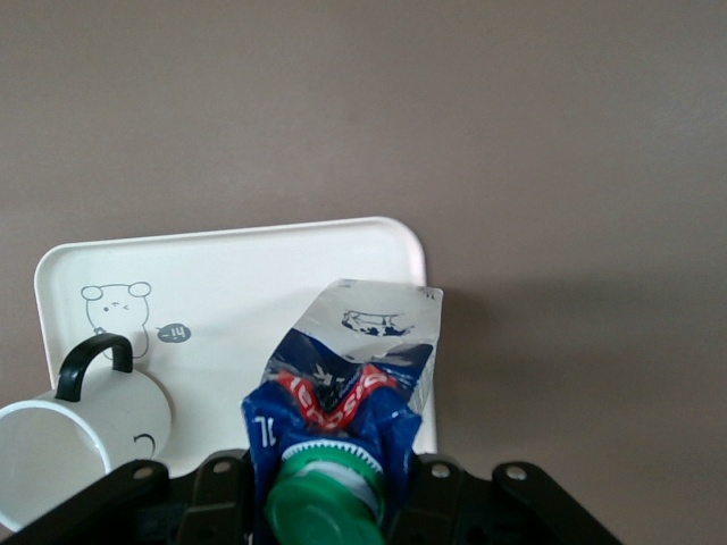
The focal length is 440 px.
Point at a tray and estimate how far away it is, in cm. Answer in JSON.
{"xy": [206, 303], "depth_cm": 34.7}
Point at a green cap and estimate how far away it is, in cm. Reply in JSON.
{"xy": [326, 493], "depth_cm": 9.5}
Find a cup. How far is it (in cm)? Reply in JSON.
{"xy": [64, 439], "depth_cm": 33.3}
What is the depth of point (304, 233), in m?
0.333
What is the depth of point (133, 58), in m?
0.332
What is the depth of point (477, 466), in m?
0.348
